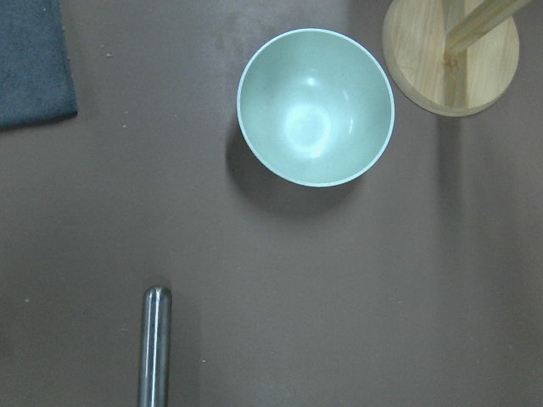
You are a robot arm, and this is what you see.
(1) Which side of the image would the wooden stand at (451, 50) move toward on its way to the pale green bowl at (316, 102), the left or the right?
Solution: left
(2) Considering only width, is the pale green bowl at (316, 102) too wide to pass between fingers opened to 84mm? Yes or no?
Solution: Yes
